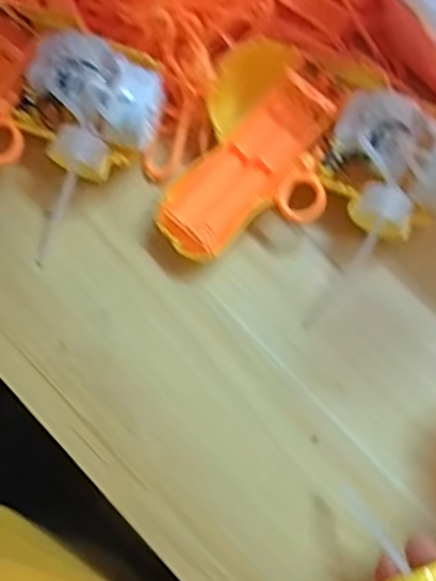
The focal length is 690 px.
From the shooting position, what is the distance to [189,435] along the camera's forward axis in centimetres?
35.7

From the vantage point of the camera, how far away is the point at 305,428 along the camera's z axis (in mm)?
361

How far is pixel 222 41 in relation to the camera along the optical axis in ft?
1.303

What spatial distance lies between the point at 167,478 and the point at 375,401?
118 mm

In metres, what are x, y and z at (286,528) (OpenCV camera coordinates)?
(0.034, 0.121, 0.343)

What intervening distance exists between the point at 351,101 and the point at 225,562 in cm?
24.3

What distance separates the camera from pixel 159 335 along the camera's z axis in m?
0.366

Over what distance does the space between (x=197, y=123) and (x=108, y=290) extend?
0.339 ft

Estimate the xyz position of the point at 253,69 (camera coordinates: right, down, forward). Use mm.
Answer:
(18, -116, 389)

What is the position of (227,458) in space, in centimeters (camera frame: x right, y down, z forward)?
(0.5, 8.8, 35.5)

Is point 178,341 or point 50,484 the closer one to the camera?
point 178,341

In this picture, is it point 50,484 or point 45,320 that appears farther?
point 50,484

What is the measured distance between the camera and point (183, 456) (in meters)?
0.354

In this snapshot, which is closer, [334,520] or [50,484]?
[334,520]

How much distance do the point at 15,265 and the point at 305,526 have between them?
208 mm

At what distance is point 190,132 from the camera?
390 mm

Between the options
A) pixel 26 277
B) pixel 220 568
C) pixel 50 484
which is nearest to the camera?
pixel 220 568

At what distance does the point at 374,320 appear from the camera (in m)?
0.385

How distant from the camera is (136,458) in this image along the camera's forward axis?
352mm

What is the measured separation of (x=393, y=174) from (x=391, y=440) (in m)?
0.137

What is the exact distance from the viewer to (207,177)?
0.379 m

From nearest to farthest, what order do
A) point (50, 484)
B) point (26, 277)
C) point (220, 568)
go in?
point (220, 568)
point (26, 277)
point (50, 484)

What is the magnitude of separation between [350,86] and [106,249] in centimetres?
15.3
